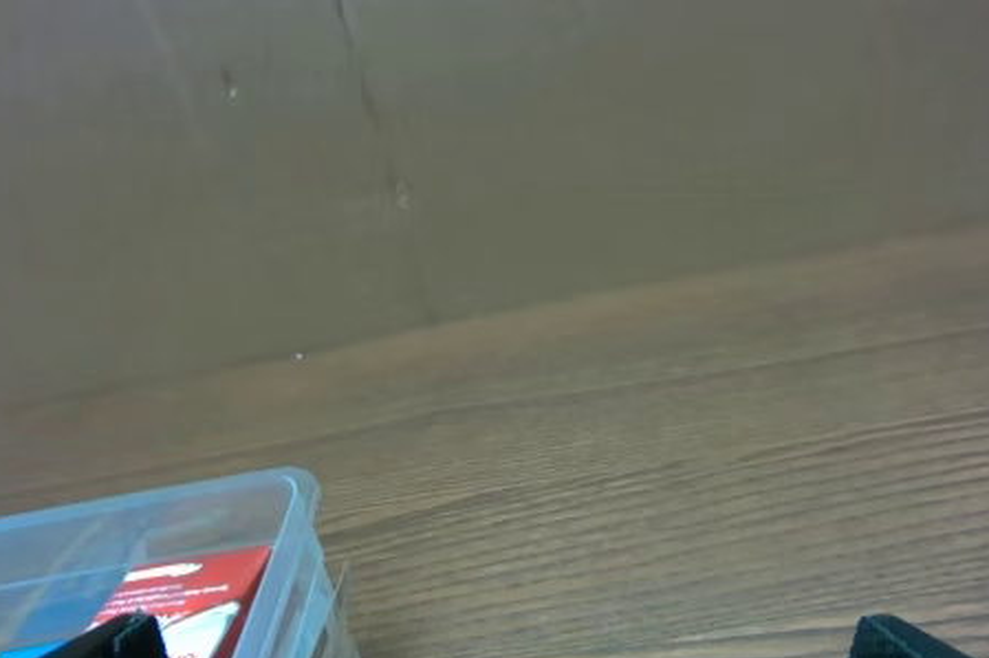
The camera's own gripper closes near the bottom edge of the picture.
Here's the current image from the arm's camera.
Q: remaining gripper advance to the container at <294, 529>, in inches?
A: Approx. 6.0 inches.
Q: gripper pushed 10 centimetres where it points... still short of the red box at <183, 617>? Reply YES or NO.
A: YES
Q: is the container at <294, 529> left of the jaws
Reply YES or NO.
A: YES
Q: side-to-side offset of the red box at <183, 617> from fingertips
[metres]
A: Roughly 0.118 metres to the left.
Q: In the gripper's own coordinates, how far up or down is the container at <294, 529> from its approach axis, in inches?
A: The gripper should go 3.5 inches down.
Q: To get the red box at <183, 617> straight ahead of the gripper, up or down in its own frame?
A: Go down.
